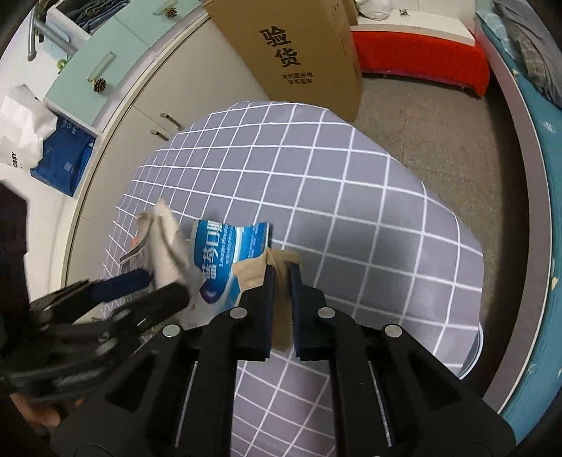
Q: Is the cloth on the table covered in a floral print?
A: No, it has a grid of white lines.
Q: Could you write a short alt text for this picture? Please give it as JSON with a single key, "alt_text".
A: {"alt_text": "A black robotic gripper over a table with a grey checked cloth, with a blue and white package near its fingers and a cardboard box in the background."}
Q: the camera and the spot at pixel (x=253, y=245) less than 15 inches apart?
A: Yes
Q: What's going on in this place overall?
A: A black robotic gripper is reaching over a table covered with a grey cloth with white grid lines, where a blue and white package sits near its fingers. Around the table are pale cabinets with mint-green drawers, a cardboard box with Chinese writing and a red cloth-covered piece beyond it. What looks like the edge of a bed runs along the right side.
